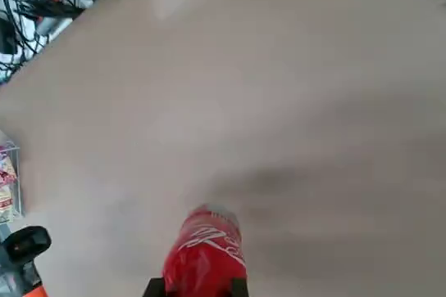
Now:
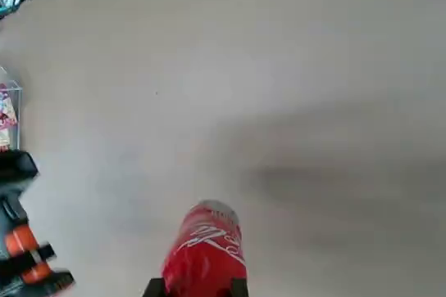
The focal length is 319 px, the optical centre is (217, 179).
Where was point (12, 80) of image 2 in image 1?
[10, 141]
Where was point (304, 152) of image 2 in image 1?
[265, 186]
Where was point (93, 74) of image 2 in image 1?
[80, 131]
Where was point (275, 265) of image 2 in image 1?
[257, 288]
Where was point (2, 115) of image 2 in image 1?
[2, 173]
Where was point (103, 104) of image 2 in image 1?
[92, 156]
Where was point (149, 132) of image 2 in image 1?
[134, 179]
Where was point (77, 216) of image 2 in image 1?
[79, 259]
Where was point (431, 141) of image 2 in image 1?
[364, 169]
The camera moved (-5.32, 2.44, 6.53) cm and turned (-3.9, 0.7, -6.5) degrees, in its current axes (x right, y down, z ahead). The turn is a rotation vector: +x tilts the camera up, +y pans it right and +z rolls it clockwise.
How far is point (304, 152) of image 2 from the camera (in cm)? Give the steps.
Same point in image 1: (265, 186)
Lens distortion: small
Without the rotation = (265, 186) rotated by (3.9, -0.7, 6.5) degrees = (261, 169)
Parallax in x = 261 - 304 = -43 px
Pixels from centre = 261 - 217 = 44 px
Depth = (focal length * move right - pixels from centre * move ahead) / parallax = (319 * (-5.32) - 44 * 6.53) / (-43) = (-1697.08 - 287.32) / (-43) = -1984.4 / (-43) = 46.1 cm
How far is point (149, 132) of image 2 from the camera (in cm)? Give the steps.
Same point in image 1: (134, 179)
Lens distortion: small
Without the rotation = (134, 179) rotated by (3.9, -0.7, 6.5) degrees = (131, 148)
Parallax in x = 131 - 149 = -18 px
Pixels from centre = 131 - 217 = -86 px
Depth = (focal length * move right - pixels from centre * move ahead) / parallax = (319 * (-5.32) - (-86) * 6.53) / (-18) = (-1697.08 - (-561.58)) / (-18) = -1135.5 / (-18) = 63.1 cm
